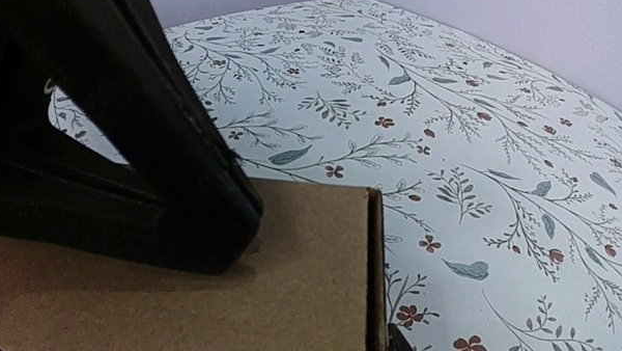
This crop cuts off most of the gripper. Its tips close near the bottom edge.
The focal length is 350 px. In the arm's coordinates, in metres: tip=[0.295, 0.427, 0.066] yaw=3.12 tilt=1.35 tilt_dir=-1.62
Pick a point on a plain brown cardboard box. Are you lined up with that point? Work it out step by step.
Plain brown cardboard box: pixel (284, 331)
Where the gripper would land, going straight down: (330, 340)
Offset right in the picture ≈ -0.013 m
Offset up in the picture ≈ -0.015 m (measured parallel to the ground, though from here the point appears above the landing spot)
Picture right, in the arm's axes = (cos(yaw), sin(yaw)) = (cos(3.12), sin(3.12)) = (-1.000, 0.022)
Picture up, in the arm's axes = (-sin(yaw), cos(yaw)) = (-0.022, -1.000)
Move = offset right × picture right + offset up × picture up = -0.013 × (-1.000, 0.022) + (-0.015) × (-0.022, -1.000) = (0.013, 0.015) m
Goal = tip + move = (0.295, 0.427) + (0.013, 0.015) = (0.308, 0.442) m
Distance to move = √(0.013² + 0.015²) = 0.01985 m
Lined up (within 0.02 m)? 0.01985 < 0.02, so yes
